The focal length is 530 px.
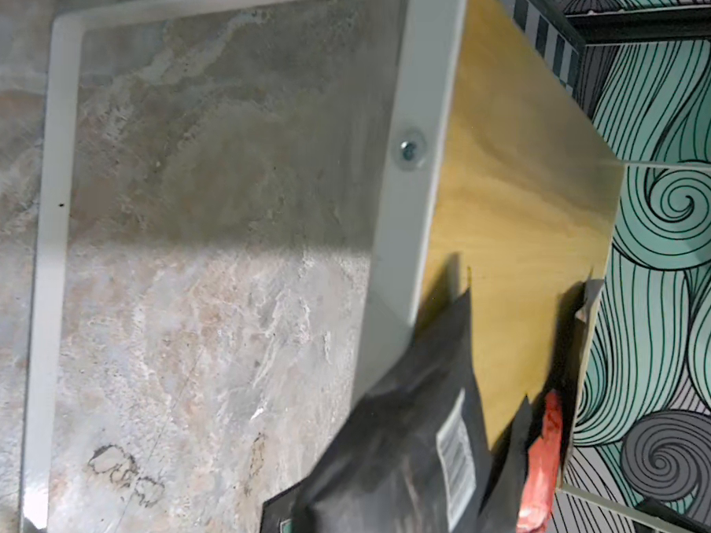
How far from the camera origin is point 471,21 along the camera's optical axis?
108 mm

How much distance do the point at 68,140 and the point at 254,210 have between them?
0.12 metres

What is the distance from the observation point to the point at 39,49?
0.19 meters

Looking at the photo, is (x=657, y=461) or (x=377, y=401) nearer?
(x=377, y=401)

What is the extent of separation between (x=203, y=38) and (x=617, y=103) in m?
0.70

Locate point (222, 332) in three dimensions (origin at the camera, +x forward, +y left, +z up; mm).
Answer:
(296, 77, -36)

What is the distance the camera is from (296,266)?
13.64 inches

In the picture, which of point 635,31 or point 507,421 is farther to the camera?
point 635,31

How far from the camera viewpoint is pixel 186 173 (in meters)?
0.26

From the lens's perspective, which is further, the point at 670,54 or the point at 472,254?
the point at 670,54

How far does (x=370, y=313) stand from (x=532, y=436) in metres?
0.14

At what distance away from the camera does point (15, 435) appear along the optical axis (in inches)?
7.97

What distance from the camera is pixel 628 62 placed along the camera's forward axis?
2.565ft

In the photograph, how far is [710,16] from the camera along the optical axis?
722mm

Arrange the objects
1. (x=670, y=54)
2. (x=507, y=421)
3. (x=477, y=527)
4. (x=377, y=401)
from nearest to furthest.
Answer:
1. (x=377, y=401)
2. (x=477, y=527)
3. (x=507, y=421)
4. (x=670, y=54)

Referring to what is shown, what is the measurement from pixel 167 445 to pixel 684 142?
0.76m

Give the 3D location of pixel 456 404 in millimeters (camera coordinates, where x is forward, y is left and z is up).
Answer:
(127, -23, -31)

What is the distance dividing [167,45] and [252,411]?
0.678 ft

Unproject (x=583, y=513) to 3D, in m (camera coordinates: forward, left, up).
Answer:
(0.808, -0.327, -0.340)

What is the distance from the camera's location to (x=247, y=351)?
1.043ft

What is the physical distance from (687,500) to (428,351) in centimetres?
80.9

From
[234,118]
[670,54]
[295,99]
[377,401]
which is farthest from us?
[670,54]

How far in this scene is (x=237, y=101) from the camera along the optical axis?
10.91 inches
